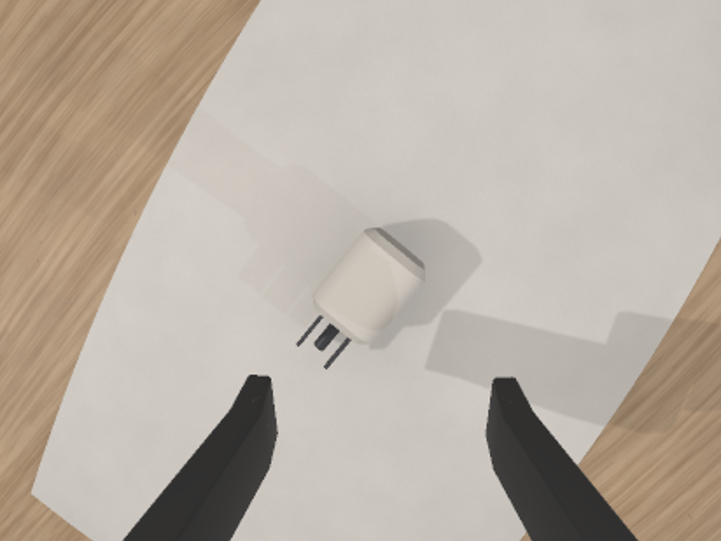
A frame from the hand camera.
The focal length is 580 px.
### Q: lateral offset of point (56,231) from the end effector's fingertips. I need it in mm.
left: 146 millimetres

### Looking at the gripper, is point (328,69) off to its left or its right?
left

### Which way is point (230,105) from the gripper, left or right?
left

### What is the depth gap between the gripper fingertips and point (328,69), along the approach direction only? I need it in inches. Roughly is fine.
4 inches

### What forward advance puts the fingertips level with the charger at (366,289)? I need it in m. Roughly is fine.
0.04 metres

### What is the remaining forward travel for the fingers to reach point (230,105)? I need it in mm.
90 millimetres

